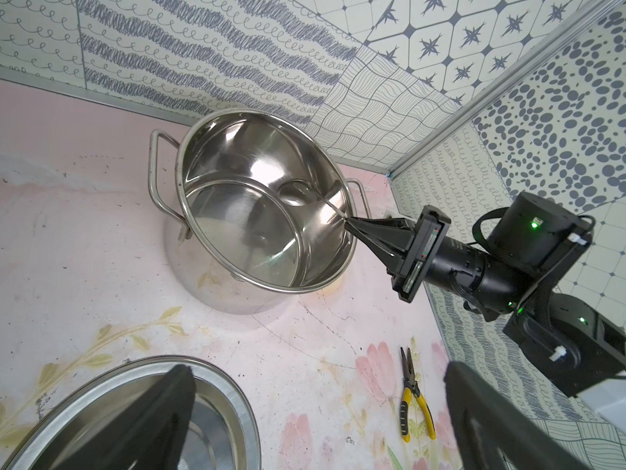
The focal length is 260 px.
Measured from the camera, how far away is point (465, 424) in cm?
8.3

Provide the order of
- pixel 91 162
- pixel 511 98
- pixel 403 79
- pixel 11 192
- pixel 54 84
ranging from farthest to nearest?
pixel 511 98 → pixel 403 79 → pixel 54 84 → pixel 91 162 → pixel 11 192

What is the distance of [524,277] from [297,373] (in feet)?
1.153

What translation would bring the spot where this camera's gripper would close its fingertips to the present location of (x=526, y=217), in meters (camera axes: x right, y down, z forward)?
(0.205, -0.064, 0.154)

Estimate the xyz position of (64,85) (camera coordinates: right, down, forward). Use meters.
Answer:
(-0.411, -0.231, 0.440)

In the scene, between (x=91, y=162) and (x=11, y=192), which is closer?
(x=11, y=192)

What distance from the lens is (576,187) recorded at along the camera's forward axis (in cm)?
53.5

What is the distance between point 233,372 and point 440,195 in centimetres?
70.7

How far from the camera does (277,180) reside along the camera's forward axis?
1.710ft

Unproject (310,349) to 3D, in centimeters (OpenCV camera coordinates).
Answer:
(-0.5, 19.2, 47.7)

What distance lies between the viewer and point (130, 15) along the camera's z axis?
0.381 meters

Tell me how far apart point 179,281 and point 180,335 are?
7.3 cm

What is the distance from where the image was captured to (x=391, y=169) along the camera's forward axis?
0.906 m

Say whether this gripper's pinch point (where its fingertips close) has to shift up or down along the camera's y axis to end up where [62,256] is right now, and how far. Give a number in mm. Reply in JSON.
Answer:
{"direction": "up", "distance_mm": 23}

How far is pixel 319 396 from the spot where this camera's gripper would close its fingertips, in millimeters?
414

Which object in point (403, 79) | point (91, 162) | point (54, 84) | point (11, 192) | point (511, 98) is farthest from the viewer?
point (511, 98)

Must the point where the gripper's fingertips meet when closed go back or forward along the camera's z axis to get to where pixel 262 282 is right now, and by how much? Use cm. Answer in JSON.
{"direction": "forward", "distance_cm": 19.6}

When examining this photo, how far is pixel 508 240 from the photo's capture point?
0.265m

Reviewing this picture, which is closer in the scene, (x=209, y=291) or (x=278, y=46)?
(x=209, y=291)

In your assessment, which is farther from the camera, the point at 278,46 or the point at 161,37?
the point at 278,46

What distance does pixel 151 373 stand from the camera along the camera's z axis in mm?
347

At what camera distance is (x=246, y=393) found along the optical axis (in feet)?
1.306

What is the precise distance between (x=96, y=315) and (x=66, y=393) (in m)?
0.080

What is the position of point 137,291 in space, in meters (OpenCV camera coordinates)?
(-0.244, 0.074, 0.374)

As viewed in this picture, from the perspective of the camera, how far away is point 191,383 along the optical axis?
9.8cm

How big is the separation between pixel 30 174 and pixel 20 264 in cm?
12.0

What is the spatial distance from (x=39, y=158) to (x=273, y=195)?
1.137 ft
